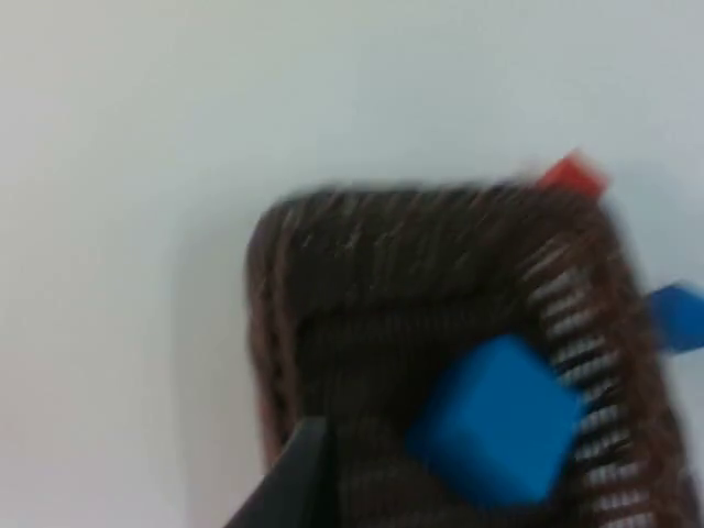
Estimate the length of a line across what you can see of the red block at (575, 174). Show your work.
Physical span: about 3.4 cm
Edges: (550, 169), (606, 181)
Span in the image = sqrt((606 - 550)^2 + (181 - 169)^2) = 57 px
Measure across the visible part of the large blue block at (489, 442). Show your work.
Physical span: about 7.4 cm
Edges: (455, 490), (546, 366)
Span in the image = sqrt((546 - 455)^2 + (490 - 366)^2) = 154 px
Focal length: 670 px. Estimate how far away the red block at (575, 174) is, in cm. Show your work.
Depth = focal length * physical span / span in the image = 670 * 3.4 / 57 = 40.0 cm
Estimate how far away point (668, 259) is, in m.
0.437
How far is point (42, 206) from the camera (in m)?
0.318
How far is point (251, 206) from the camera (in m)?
0.353
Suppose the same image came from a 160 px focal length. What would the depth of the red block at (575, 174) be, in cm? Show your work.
Depth = focal length * physical span / span in the image = 160 * 3.4 / 57 = 9.5 cm
